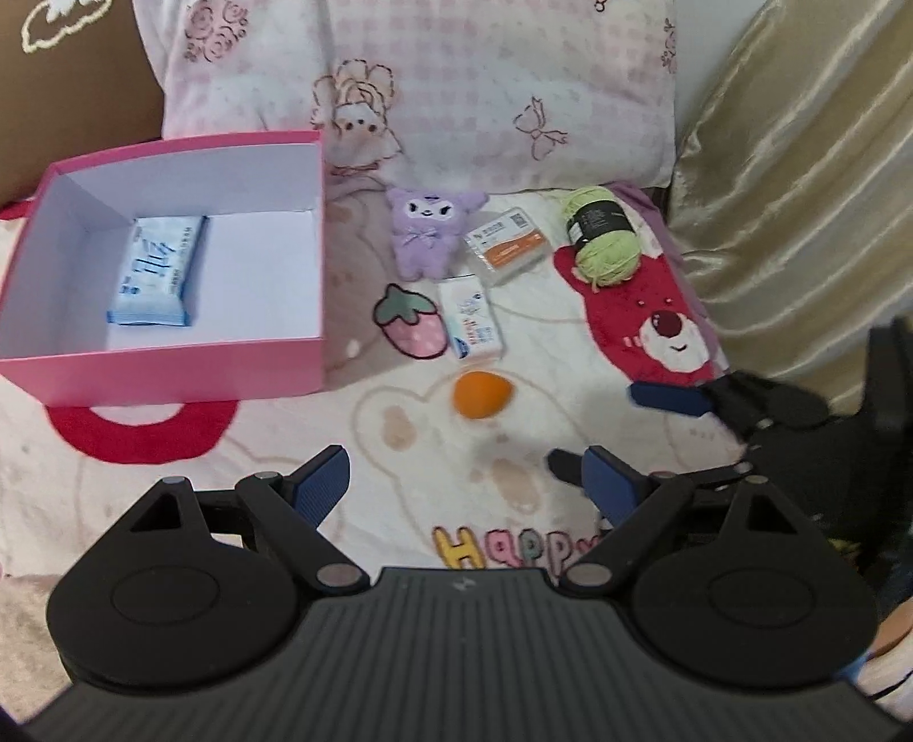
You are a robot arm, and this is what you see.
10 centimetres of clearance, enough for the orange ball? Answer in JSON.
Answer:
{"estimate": true}
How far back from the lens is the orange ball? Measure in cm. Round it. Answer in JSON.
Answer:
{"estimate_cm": 36}
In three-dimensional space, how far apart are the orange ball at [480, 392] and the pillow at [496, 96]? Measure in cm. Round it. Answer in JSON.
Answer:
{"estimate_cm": 32}
